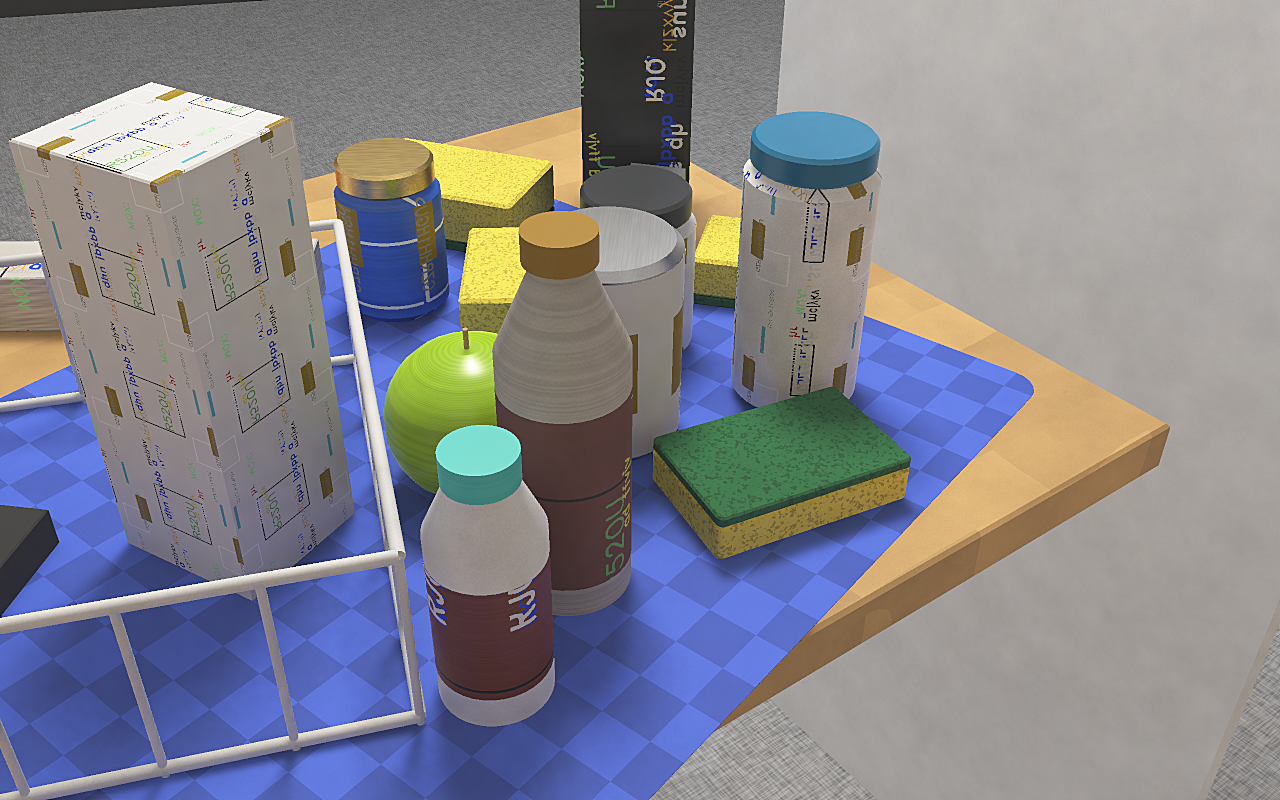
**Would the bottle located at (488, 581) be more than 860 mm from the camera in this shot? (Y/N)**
N

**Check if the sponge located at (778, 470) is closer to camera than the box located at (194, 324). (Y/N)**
N

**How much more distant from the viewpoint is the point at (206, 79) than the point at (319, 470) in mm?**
2686

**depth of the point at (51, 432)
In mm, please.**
648

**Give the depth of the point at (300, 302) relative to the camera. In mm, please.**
518

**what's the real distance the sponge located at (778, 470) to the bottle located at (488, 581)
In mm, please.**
184

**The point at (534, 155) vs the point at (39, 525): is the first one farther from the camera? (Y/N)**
Y

